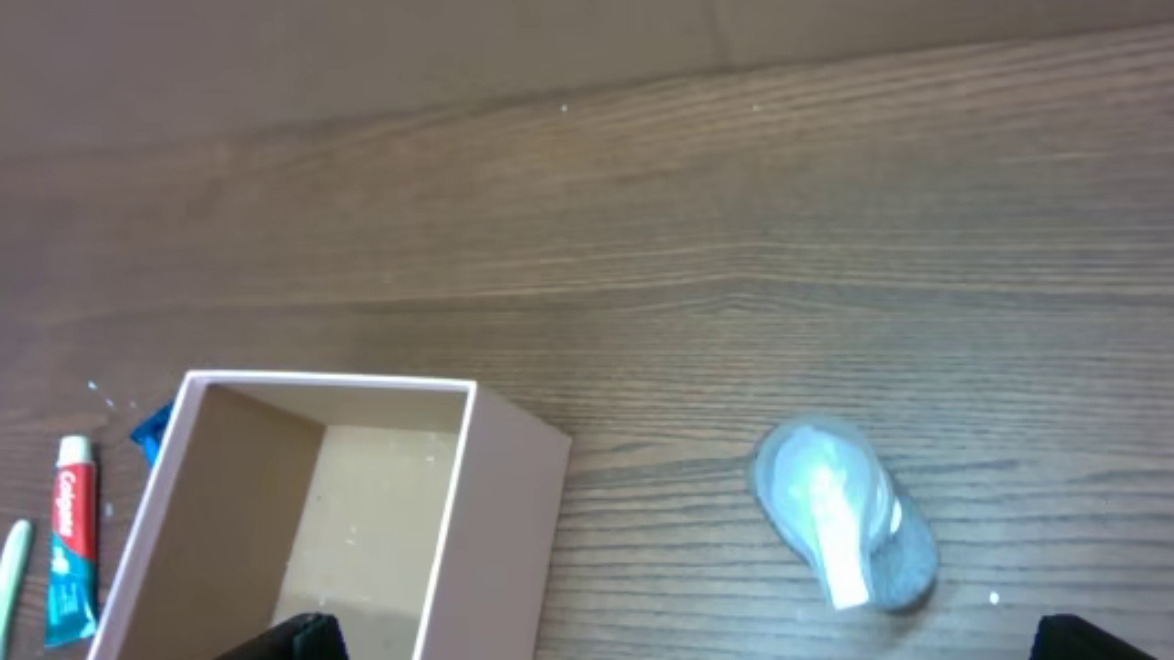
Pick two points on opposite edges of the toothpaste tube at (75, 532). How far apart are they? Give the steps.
Physical size ≈ 14.4 cm
Edge pixels: (70, 640), (81, 436)
Size in the image = √((81 − 70)² + (640 − 436)²) = 204 px
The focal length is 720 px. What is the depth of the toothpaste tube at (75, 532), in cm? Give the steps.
Depth = focal length × physical size ÷ size in the image = 720 × 14.4 ÷ 204 = 50.8 cm
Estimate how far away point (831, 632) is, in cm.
34.8
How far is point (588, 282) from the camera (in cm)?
45.5
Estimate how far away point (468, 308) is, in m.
0.476
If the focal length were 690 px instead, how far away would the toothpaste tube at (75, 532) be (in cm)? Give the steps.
Depth = focal length × physical size ÷ size in the image = 690 × 14.4 ÷ 204 = 48.7 cm
